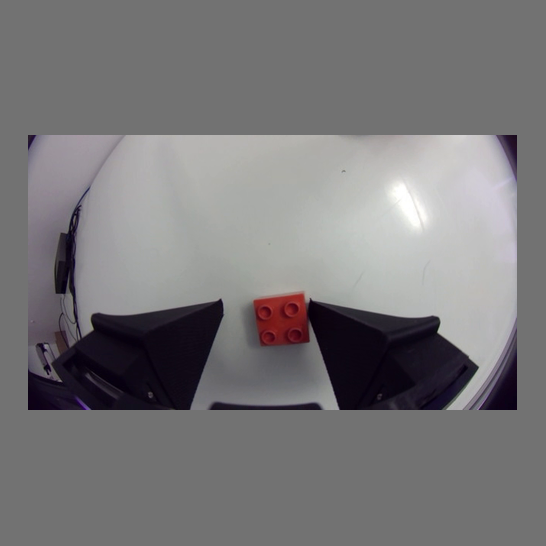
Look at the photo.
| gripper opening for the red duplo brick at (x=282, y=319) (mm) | 31 |
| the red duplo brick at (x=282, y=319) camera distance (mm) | 100 |
